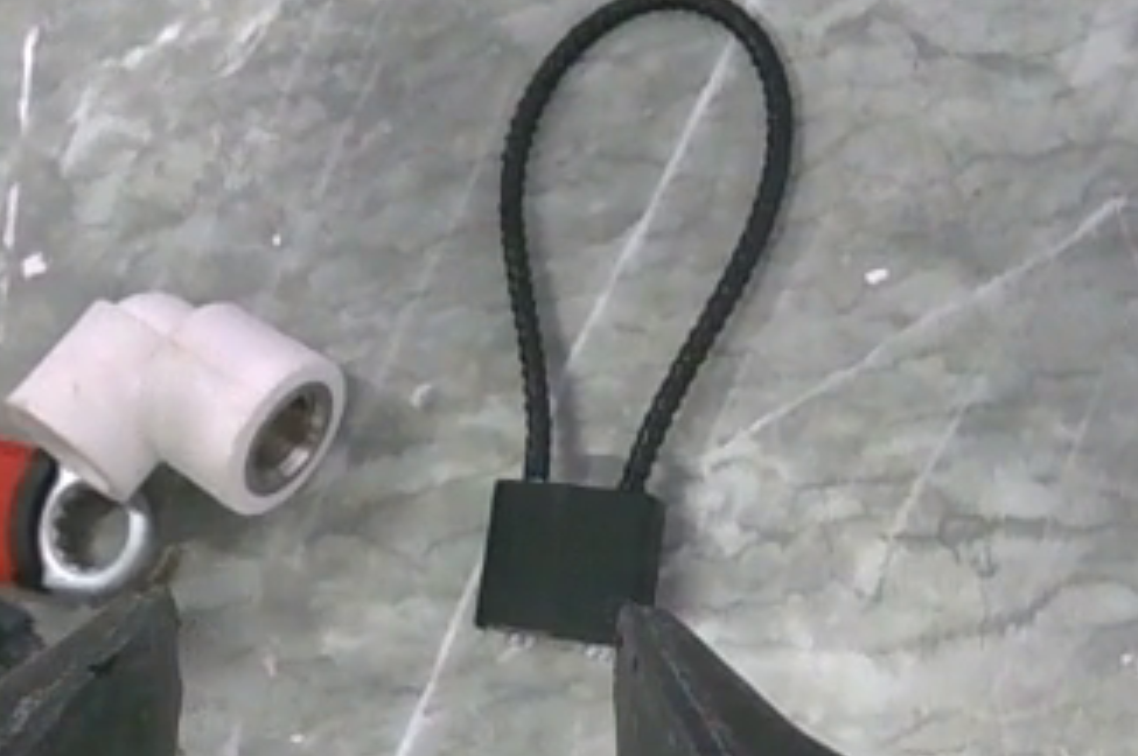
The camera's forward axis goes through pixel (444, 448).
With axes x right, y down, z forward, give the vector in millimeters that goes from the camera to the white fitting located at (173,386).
[-56, -13, 315]

